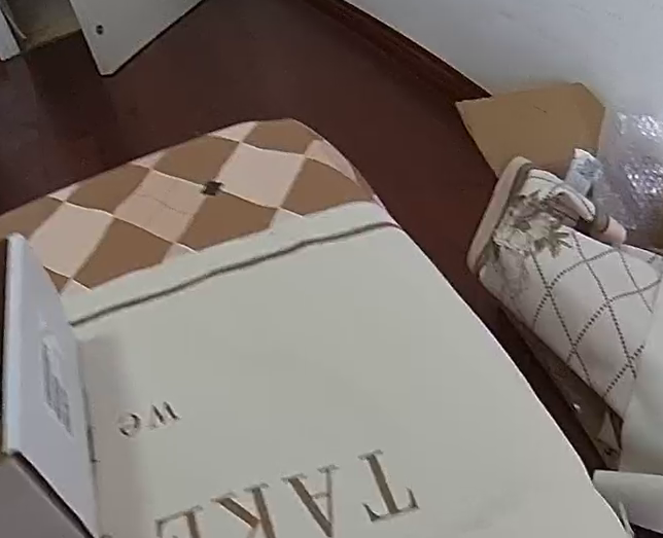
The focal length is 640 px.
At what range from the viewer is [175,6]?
1892 millimetres

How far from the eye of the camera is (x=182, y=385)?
0.267 m

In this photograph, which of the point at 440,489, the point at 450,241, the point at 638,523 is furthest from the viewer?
the point at 450,241

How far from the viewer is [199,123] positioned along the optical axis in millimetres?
1373

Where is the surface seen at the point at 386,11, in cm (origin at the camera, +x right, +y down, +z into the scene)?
(16.2, -62.9, 146.4)

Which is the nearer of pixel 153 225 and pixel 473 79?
pixel 153 225

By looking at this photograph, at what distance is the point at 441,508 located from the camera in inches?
8.56

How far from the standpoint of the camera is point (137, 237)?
348mm

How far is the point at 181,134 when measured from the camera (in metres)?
1.347

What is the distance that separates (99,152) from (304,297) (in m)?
1.188

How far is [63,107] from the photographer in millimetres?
1564

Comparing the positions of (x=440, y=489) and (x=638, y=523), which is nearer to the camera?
(x=440, y=489)

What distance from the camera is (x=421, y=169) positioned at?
117.2cm

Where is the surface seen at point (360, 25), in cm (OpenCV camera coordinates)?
(10.6, -64.3, 159.1)

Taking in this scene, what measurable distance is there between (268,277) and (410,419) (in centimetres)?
10.6

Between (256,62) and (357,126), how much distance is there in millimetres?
439

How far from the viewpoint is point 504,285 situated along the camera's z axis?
2.313 feet

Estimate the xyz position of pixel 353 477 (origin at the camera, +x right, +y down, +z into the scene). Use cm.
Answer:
(1.0, 7.7, 22.9)

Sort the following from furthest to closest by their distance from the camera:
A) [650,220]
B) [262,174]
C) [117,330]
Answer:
1. [650,220]
2. [262,174]
3. [117,330]

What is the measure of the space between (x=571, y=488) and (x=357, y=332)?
114mm

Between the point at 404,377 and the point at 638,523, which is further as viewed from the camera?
the point at 638,523

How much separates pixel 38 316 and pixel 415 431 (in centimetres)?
15.5

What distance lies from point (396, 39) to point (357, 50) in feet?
0.518
